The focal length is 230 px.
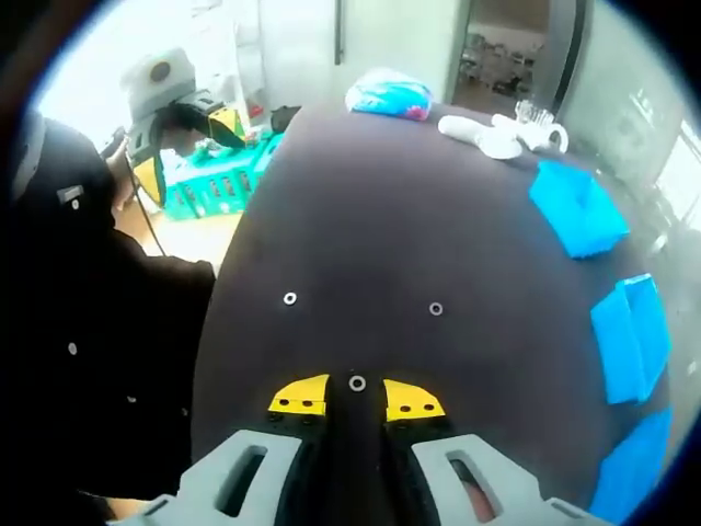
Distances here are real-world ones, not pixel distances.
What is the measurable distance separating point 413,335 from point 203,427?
166 millimetres

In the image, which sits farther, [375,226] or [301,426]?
[375,226]

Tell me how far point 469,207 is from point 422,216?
57 mm

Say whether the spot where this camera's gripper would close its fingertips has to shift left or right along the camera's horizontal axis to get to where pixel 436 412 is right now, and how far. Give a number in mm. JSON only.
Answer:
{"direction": "right", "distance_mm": 17}

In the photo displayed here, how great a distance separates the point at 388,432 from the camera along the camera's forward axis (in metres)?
0.065

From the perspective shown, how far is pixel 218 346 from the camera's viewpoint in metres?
0.140

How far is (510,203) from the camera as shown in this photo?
224 millimetres

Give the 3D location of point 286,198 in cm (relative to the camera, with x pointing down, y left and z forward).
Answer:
(-7.2, 7.6, 21.8)

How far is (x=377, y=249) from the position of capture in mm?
185

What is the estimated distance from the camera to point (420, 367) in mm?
137

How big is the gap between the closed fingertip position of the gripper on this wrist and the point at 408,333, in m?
0.031

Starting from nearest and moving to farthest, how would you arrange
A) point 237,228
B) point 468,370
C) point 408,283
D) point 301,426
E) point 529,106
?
point 301,426
point 468,370
point 408,283
point 237,228
point 529,106

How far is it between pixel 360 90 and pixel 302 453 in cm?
45.5

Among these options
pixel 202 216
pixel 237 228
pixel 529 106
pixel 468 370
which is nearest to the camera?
pixel 468 370

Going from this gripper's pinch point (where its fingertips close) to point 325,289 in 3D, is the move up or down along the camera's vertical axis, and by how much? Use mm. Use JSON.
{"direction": "up", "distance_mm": 41}

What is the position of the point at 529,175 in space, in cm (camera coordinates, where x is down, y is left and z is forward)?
(-14.4, -25.4, 26.5)

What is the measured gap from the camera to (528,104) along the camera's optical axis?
1.058 feet

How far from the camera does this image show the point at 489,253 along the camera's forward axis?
184mm

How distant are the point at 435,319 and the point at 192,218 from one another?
1.619 metres

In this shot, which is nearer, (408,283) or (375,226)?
(408,283)

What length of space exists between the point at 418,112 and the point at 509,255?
0.936 ft

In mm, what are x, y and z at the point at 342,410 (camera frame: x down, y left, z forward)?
(85, 12, 122)

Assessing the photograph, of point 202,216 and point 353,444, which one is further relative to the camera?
point 202,216

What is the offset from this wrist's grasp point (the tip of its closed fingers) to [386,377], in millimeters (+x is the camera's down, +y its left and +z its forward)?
(11, -3, 6)

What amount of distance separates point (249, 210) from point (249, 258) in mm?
61

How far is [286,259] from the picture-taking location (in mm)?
179

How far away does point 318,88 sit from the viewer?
3.951ft
